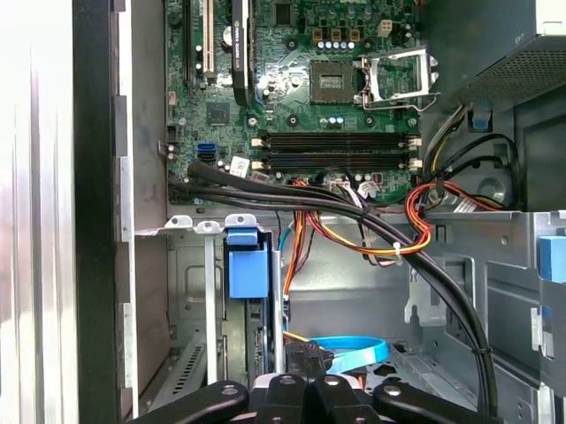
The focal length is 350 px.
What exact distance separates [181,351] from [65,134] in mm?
241

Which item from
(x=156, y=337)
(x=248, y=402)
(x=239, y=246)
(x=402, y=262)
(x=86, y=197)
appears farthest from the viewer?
(x=402, y=262)

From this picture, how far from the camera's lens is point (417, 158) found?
335 mm

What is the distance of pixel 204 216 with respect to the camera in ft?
1.111

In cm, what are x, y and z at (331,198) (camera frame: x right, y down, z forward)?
(3.8, -1.4, 27.9)

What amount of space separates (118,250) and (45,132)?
243mm

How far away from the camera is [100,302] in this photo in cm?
17.3

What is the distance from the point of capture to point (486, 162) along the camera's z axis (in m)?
0.357

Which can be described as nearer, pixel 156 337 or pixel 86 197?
pixel 86 197

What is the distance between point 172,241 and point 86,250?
171mm

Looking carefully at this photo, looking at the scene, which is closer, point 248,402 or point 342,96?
point 248,402

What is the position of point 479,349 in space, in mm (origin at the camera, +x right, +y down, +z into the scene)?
(127, 86, 224)

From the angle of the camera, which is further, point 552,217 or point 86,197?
point 552,217

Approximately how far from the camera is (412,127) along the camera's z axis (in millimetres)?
343

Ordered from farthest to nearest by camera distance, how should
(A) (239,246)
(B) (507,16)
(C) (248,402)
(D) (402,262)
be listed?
(D) (402,262), (B) (507,16), (A) (239,246), (C) (248,402)

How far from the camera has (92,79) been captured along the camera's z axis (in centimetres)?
17.3

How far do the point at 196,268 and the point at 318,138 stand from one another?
0.568 feet

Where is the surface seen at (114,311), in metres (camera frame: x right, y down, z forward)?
(-0.085, 0.048, 0.175)

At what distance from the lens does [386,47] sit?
0.341 metres

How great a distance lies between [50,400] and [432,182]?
430 millimetres

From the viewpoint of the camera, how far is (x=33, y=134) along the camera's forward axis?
340mm

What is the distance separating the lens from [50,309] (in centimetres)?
34.1

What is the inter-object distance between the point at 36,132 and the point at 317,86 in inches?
10.96
